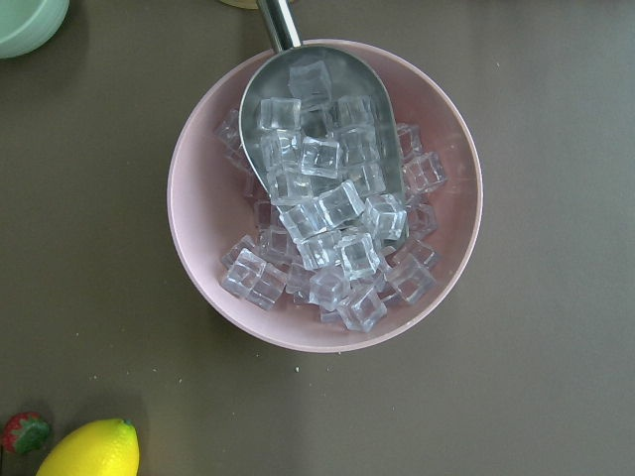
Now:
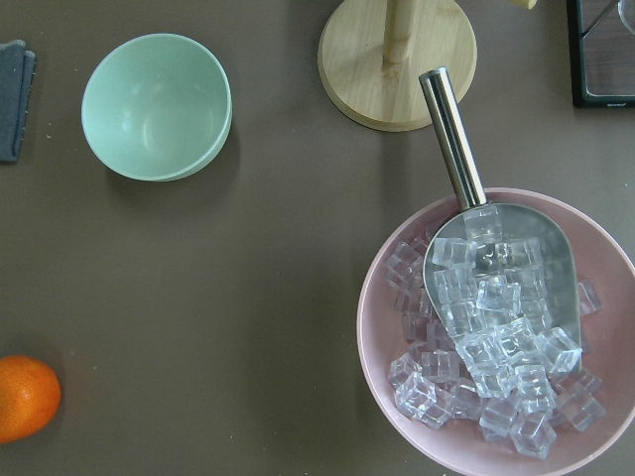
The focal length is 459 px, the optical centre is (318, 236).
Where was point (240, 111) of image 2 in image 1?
out of view
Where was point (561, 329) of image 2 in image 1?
[391, 196]
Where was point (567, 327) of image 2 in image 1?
[397, 194]
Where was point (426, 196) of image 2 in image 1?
hidden
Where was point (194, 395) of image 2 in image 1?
[39, 291]
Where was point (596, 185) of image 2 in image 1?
[467, 66]
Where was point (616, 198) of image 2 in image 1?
[487, 79]
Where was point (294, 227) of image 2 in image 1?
[145, 113]
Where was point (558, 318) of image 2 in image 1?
[390, 185]
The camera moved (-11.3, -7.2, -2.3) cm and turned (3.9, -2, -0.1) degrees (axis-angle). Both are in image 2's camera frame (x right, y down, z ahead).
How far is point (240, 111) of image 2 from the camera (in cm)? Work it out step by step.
In image 1: out of view, so can't triangulate
Depth ≈ 45.5 cm
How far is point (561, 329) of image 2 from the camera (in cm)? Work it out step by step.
In image 1: (391, 196)
Lens distortion: small
Corrected for the turn = (391, 196) rotated by (-3.9, 2, 0.1) degrees = (407, 227)
Shift in x = 407 - 561 = -154 px
Pixels from centre = 407 - 318 = 89 px
Depth = (focal length × move right - pixels from centre × move ahead) / shift = (459 × (-11.3) - 89 × (-2.3)) / (-154) = (-5186.7 - (-204.7)) / (-154) = -4982 / (-154) = 32.4 cm
